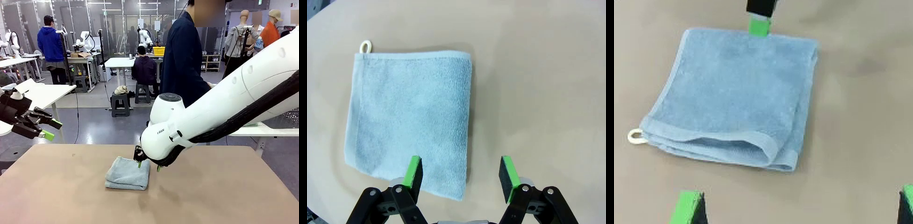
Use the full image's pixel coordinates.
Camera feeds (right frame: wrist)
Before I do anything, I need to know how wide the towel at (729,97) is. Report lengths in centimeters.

18.4cm

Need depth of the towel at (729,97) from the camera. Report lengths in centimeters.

49.7cm

